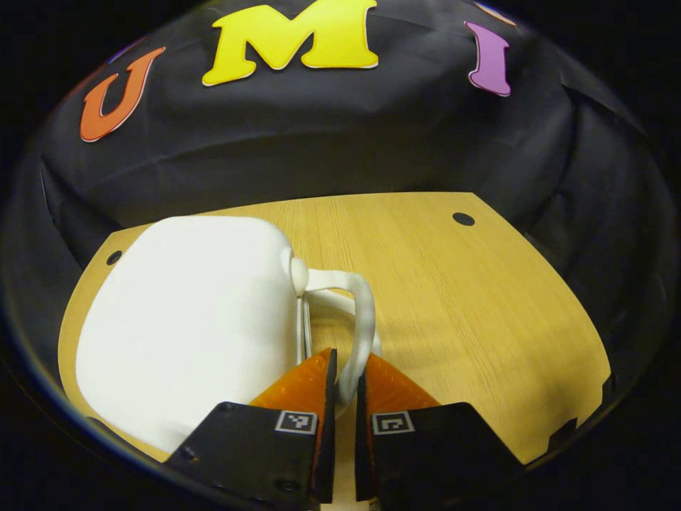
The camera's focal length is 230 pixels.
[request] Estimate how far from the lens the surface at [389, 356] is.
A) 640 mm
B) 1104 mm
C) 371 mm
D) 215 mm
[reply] D
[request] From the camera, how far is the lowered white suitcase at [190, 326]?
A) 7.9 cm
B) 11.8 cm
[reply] B
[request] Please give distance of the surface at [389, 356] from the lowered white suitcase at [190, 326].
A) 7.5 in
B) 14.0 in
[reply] A
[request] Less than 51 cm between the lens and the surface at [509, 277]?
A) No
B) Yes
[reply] B
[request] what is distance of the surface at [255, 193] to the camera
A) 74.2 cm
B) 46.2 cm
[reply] B
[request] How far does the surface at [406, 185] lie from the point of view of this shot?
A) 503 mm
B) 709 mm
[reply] A
